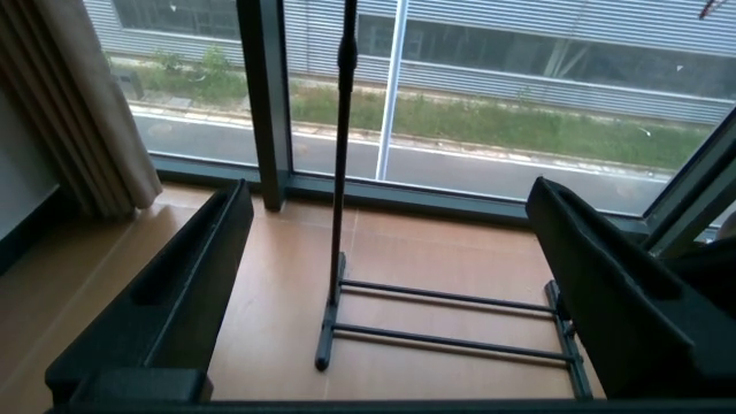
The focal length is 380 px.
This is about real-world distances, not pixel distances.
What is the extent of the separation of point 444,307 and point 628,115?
92.1 centimetres

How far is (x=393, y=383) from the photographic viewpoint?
0.906 m

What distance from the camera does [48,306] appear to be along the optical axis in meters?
1.009

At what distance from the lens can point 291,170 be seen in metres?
1.396

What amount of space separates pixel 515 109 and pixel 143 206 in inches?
50.65

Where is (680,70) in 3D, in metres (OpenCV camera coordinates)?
(0.972, -0.422, 1.158)

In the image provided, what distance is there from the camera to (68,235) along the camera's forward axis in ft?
3.874

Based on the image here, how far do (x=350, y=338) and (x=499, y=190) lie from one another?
0.865 meters

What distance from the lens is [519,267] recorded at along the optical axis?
1184 millimetres

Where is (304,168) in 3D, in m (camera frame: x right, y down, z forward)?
(-0.235, -0.148, 1.437)

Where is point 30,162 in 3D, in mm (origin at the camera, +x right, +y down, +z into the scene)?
(-994, -132, 1106)

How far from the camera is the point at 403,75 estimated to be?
1.260m

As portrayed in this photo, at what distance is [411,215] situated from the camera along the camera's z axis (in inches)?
52.56

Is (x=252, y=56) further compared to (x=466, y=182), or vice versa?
(x=466, y=182)

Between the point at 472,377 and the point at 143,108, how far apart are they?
1.443 metres

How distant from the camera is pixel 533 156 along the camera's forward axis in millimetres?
1408

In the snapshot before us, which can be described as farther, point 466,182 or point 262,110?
point 466,182

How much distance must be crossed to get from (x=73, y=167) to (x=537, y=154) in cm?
154.9

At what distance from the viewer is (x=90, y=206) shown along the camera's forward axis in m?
1.213

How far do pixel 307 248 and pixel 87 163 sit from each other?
0.690m

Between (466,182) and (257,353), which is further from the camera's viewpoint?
(466,182)
